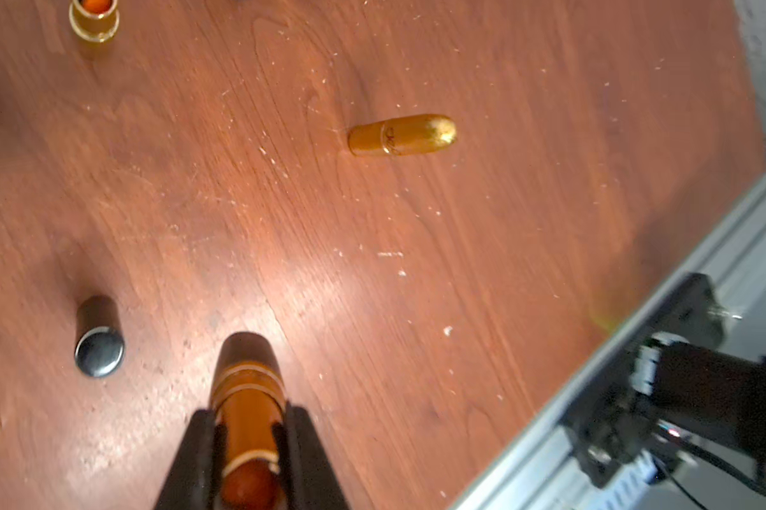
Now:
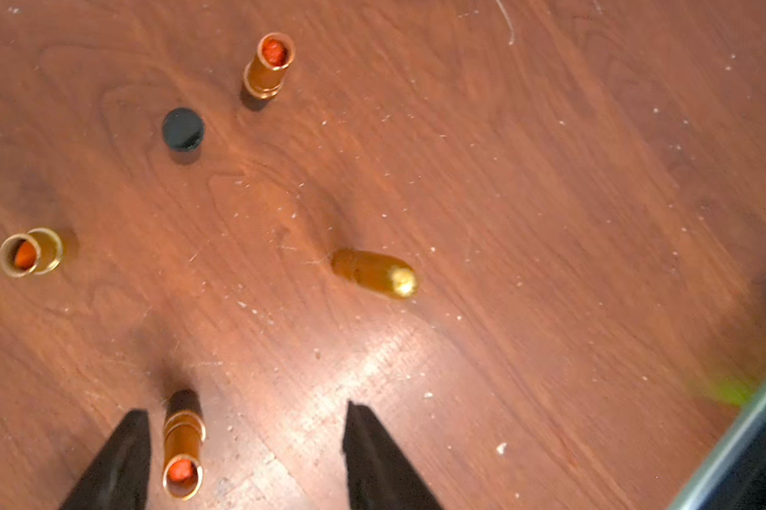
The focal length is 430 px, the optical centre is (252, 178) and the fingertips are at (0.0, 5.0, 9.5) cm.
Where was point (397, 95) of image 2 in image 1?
[429, 0]
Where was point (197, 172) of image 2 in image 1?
[244, 9]
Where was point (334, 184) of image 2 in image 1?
[363, 63]
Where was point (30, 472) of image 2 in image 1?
[22, 268]
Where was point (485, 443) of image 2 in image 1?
[437, 324]
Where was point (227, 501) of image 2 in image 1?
[216, 334]
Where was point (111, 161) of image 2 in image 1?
out of view
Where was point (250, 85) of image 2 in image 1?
out of view
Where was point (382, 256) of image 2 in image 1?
[419, 116]
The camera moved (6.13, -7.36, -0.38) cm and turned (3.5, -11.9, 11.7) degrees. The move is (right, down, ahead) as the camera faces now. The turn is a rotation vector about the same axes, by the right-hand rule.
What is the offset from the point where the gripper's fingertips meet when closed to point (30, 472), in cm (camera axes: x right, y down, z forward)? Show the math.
Same point in image 1: (22, 268)
Lens distortion: small, but non-square pixels can throw off triangulation
Depth by eye ≈ 22.4 cm
Right of the camera ≈ -11.6 cm
Down from the camera ≈ 14.4 cm
Offset = (right, down, depth) - fingertips = (-11.6, 14.4, 22.4) - (0.0, 5.0, 9.5) = (-11.6, 9.4, 12.9) cm
Would closing now pinch that exact spot? no
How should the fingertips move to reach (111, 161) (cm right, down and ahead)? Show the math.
Same point in image 1: out of view, so can't triangulate
Depth by eye ≈ 24.2 cm
Right of the camera = (x - centre x) * depth / focal length = (111 - 252) * 24.2 / 430 = -7.9 cm
Down from the camera = (y - centre y) * depth / focal length = (161 - 178) * 24.2 / 430 = -1.0 cm
Offset = (right, down, depth) - fingertips = (-7.9, -1.0, 24.2) - (0.0, 5.0, 9.5) = (-7.9, -6.0, 14.7) cm
Would closing now pinch that exact spot? no
